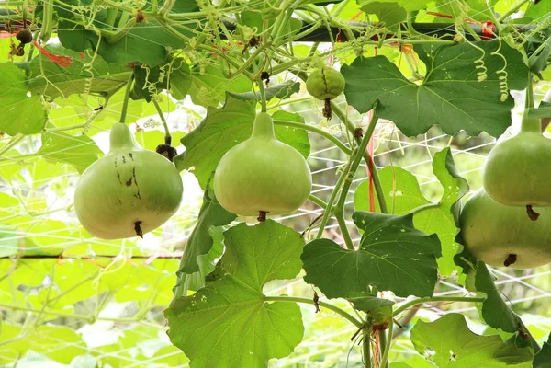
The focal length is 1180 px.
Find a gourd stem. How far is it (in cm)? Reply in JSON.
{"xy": [320, 304], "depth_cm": 160.8}
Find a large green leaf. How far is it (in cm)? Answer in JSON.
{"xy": [440, 88], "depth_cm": 148.8}
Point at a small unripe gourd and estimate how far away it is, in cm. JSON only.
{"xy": [127, 189], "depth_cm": 146.9}
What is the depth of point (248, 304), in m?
1.684
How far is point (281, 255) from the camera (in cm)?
166.6
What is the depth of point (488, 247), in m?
1.562
